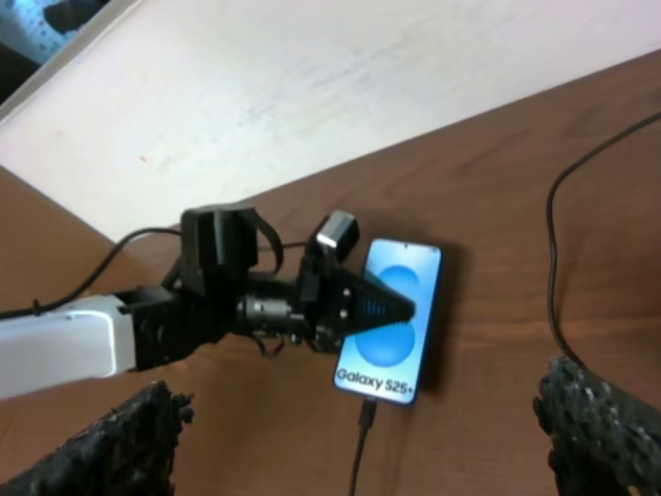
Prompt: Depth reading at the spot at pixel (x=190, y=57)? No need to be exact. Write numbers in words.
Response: sixty-four centimetres

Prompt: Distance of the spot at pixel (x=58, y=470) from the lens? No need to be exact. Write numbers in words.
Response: seven centimetres

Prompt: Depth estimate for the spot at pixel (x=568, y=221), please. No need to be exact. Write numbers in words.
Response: forty-three centimetres

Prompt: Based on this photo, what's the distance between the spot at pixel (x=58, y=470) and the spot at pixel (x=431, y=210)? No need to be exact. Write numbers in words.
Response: fifty-two centimetres

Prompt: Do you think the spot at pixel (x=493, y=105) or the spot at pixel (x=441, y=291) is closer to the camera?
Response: the spot at pixel (x=441, y=291)

